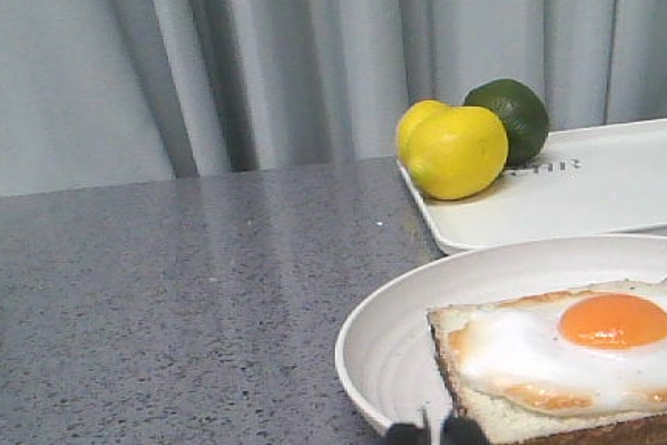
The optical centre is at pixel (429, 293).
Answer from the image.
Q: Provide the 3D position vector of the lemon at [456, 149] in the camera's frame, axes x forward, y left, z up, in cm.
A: (51.4, -1.9, 9.8)
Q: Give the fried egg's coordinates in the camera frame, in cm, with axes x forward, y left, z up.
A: (27.0, -6.4, -2.1)
